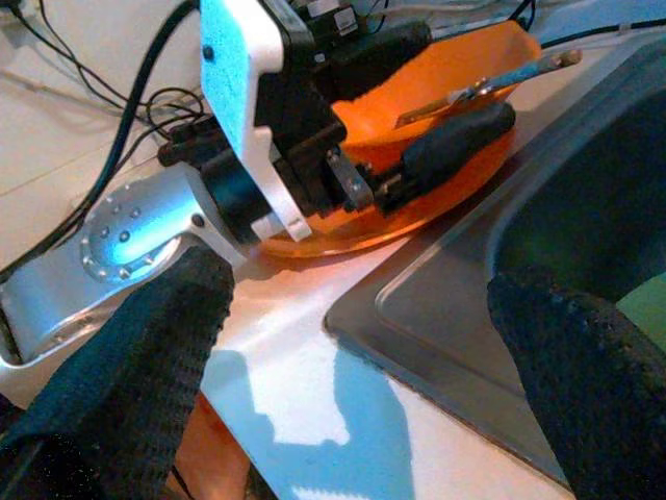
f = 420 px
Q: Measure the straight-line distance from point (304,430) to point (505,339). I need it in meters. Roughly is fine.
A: 0.11
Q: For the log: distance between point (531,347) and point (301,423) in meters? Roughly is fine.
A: 0.13
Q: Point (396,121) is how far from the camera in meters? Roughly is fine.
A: 0.35
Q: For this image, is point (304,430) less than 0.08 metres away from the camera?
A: no
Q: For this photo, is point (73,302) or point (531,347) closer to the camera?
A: point (531,347)
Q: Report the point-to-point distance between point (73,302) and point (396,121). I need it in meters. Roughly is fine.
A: 0.27
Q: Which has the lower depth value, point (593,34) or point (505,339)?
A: point (505,339)
